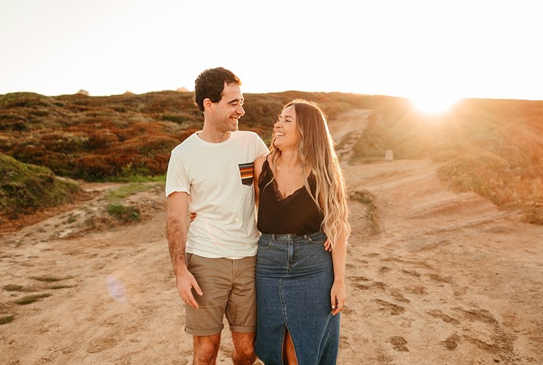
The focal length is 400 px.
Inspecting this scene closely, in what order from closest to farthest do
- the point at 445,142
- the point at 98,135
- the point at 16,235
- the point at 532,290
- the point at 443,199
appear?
the point at 532,290 → the point at 16,235 → the point at 443,199 → the point at 445,142 → the point at 98,135

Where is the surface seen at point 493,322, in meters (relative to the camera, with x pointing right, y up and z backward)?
(2.59, -1.63, -4.62)

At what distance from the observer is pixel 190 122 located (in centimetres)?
2694

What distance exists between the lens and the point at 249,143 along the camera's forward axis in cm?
304

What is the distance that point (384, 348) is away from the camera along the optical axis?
407cm

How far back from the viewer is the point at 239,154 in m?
2.95

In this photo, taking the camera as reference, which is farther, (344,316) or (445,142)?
(445,142)

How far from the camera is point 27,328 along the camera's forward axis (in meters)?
4.42

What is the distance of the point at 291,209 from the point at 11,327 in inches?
149

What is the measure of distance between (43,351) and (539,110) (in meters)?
32.2

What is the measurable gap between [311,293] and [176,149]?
4.47 ft

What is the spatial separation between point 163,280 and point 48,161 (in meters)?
10.9

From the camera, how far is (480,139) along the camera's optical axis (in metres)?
16.9

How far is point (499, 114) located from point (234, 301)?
28347mm

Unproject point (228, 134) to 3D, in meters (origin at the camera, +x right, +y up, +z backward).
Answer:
(-0.32, 0.36, -3.01)

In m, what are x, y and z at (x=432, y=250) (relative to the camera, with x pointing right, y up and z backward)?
(2.95, -1.24, -7.29)

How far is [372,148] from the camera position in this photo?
18.4 metres

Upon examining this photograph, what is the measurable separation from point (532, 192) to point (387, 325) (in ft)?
27.4

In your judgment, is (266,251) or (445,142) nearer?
(266,251)

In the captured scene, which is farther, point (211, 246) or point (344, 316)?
point (344, 316)

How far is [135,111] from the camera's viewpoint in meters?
30.9

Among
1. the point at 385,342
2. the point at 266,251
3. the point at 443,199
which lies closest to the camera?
the point at 266,251

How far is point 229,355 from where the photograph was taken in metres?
4.04
